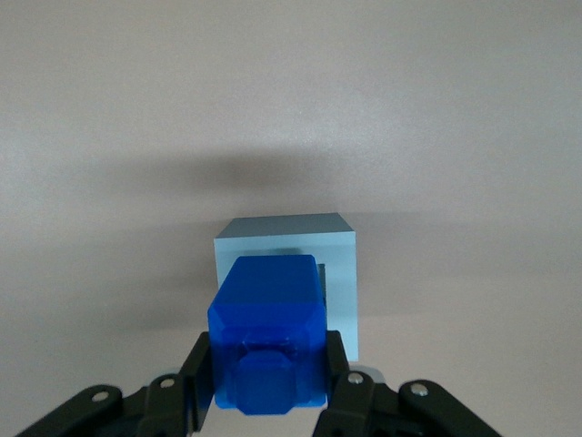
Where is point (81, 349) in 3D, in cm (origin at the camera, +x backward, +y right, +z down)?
(-31.3, -19.2, 11.7)

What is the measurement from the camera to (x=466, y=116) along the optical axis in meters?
0.288

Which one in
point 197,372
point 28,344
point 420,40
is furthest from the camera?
point 28,344

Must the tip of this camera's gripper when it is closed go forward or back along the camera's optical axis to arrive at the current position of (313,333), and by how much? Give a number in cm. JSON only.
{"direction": "back", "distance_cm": 2.6}

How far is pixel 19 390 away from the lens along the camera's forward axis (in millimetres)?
318

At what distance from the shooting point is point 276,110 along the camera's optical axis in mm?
285

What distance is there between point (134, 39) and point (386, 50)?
7.91 inches

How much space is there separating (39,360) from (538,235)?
459 mm

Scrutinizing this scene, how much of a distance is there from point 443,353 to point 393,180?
0.166m

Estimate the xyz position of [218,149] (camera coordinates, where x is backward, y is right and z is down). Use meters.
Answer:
(-0.289, -0.063, -0.057)

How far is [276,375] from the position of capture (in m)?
0.120

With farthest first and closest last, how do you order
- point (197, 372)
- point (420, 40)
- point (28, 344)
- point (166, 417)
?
1. point (28, 344)
2. point (420, 40)
3. point (197, 372)
4. point (166, 417)

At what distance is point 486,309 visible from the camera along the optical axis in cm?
31.3

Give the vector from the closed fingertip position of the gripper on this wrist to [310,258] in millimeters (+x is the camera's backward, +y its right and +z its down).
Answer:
(-41, 18, -32)

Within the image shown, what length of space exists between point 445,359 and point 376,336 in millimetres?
68

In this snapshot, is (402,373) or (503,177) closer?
(503,177)

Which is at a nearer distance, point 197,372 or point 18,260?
point 197,372

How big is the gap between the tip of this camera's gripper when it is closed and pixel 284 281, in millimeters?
26

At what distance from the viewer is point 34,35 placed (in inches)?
10.78

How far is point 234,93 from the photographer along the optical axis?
0.927 feet

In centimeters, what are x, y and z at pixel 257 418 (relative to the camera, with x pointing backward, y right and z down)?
(-32.6, -3.5, 18.7)

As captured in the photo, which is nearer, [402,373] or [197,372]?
[197,372]

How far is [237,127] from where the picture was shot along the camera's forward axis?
28.6cm

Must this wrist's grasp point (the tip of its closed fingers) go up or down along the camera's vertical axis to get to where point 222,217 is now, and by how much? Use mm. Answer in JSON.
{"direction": "up", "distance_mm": 55}

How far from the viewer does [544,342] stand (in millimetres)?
319

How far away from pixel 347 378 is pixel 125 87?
278mm

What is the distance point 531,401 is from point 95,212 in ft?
1.415
